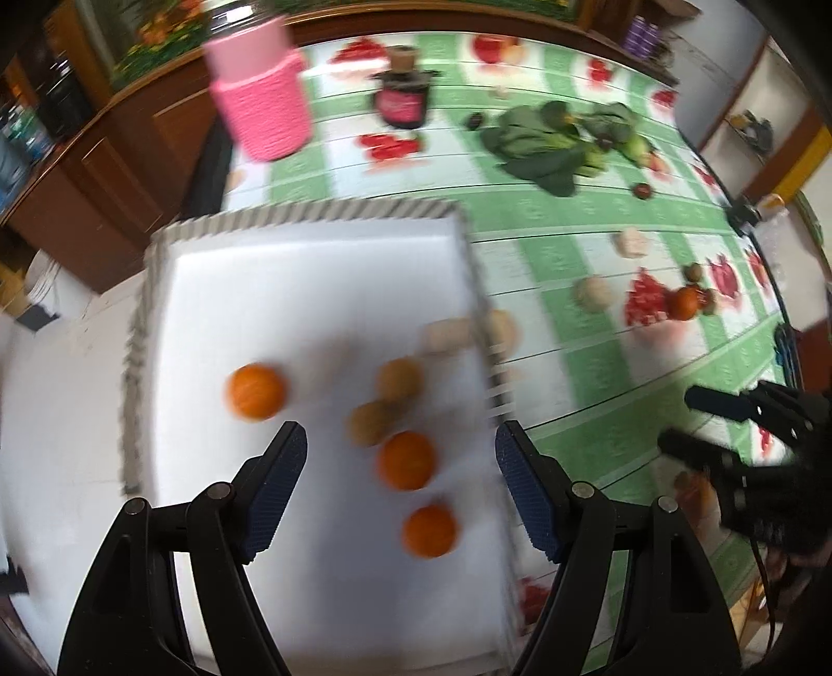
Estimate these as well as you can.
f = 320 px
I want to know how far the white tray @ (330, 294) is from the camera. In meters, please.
0.207 m.
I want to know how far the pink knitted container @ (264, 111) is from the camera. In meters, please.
0.204 m.
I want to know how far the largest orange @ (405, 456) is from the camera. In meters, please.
0.155 m.
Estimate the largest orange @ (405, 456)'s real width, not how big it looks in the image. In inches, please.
1.2 in.
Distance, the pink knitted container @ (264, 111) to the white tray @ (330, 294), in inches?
7.1 in.
